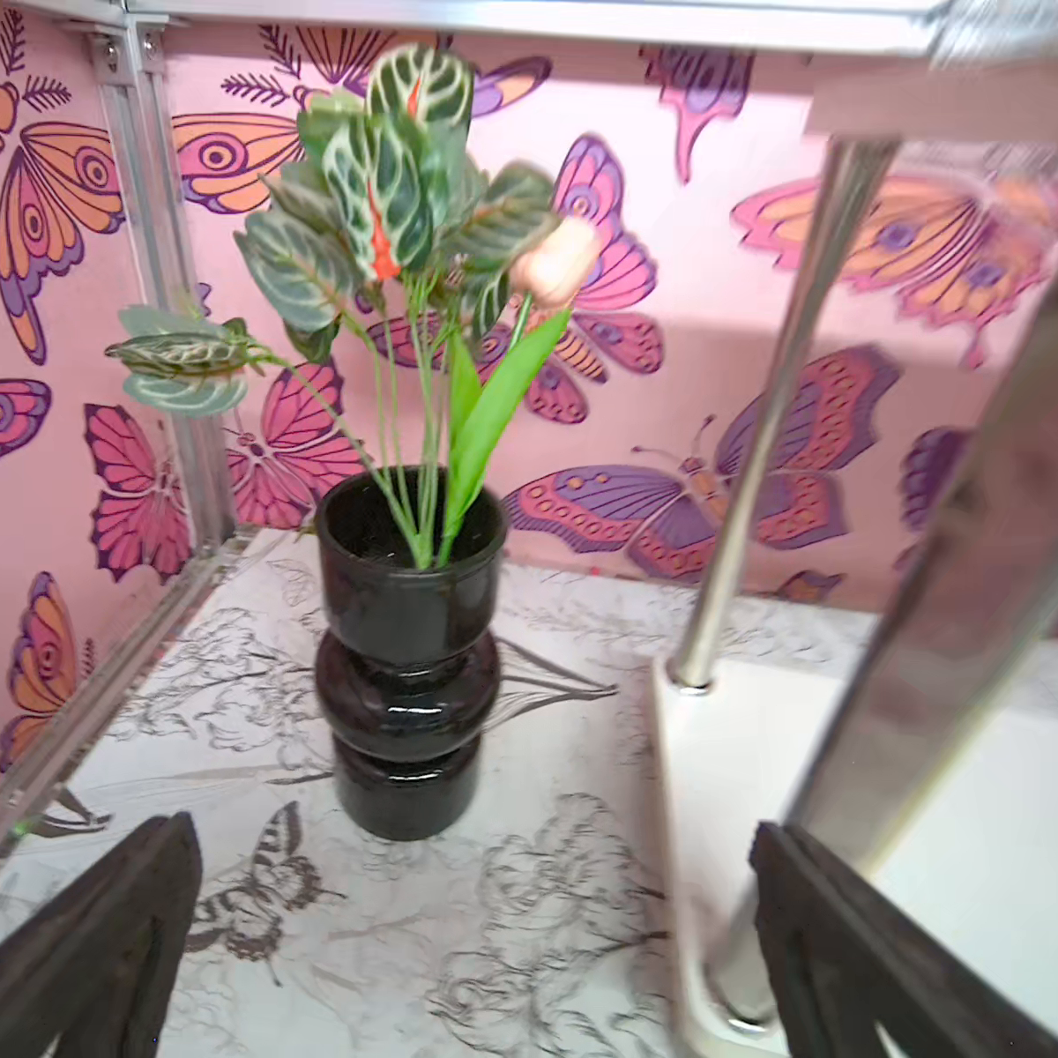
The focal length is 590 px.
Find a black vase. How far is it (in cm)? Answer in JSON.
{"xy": [406, 659], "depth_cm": 27.3}
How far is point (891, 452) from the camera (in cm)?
48.3
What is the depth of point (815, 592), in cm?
55.3
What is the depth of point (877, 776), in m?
0.149
